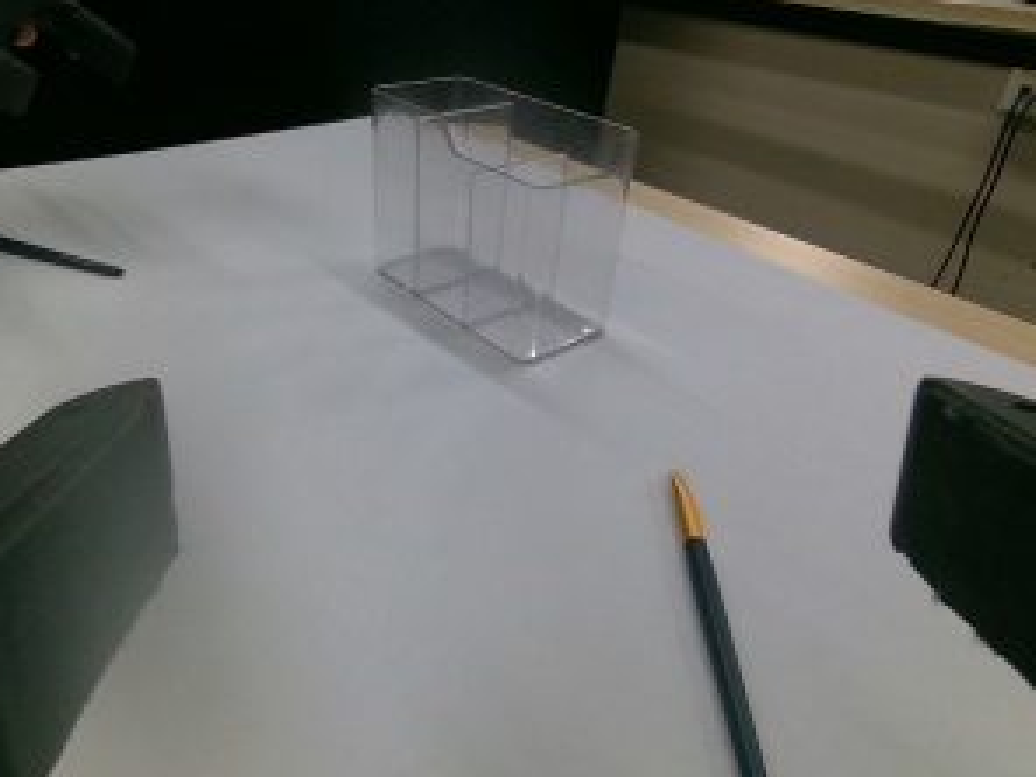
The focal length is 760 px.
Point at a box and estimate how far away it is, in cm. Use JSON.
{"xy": [505, 190], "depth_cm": 31.8}
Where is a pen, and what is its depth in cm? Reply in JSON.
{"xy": [701, 565], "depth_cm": 24.1}
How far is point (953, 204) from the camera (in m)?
1.280
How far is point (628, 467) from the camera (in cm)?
29.0
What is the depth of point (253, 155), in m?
0.601
